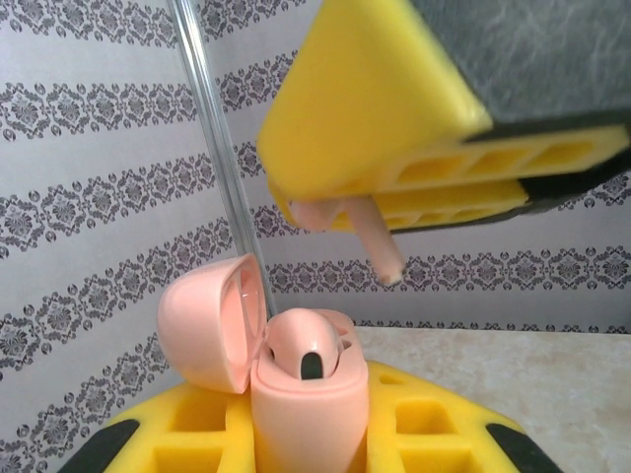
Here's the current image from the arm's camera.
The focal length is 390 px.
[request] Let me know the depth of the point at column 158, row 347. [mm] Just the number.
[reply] 651
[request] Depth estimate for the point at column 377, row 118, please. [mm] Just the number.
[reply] 60
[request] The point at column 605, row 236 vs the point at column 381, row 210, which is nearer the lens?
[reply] point at column 381, row 210
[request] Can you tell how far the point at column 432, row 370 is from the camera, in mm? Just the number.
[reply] 561
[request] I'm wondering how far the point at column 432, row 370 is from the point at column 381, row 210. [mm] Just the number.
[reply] 534
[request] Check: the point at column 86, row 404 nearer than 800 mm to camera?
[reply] Yes
